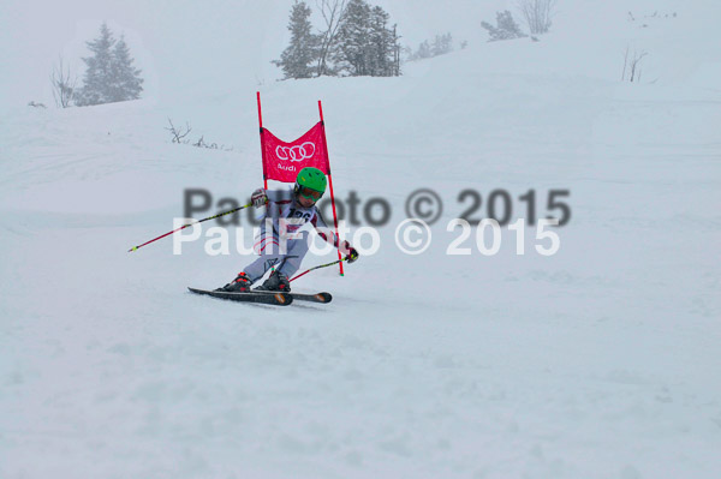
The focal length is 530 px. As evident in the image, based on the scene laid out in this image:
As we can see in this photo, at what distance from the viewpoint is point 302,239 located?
19.8 feet

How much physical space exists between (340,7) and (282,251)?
29.0 meters

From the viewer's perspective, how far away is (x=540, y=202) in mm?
11633

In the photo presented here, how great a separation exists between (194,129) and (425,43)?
148 feet

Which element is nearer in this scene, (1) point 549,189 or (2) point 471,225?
(2) point 471,225

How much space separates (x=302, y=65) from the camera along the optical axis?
31891 millimetres

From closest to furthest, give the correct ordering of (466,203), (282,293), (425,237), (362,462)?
(362,462)
(282,293)
(425,237)
(466,203)

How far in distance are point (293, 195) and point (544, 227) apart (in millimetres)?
5754

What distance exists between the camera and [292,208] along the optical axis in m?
5.94

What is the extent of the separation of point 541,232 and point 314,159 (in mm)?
4524

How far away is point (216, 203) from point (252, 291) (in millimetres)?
5443

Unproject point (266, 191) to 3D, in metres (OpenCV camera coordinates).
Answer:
(-1.02, -0.52, 5.81)

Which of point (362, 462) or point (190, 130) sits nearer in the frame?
point (362, 462)

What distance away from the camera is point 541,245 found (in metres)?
8.84

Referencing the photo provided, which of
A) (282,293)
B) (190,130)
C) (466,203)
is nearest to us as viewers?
(282,293)

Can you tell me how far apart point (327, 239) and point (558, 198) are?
23.7ft

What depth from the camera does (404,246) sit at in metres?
9.38

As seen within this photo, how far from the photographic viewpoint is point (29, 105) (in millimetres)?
17969

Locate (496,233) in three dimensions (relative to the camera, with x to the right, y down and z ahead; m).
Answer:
(2.48, -0.11, 9.73)

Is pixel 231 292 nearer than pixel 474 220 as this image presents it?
Yes

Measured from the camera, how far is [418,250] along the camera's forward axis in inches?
358

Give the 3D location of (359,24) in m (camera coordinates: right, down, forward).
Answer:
(-0.03, -11.15, 27.73)

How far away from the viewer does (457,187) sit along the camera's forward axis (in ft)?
42.1
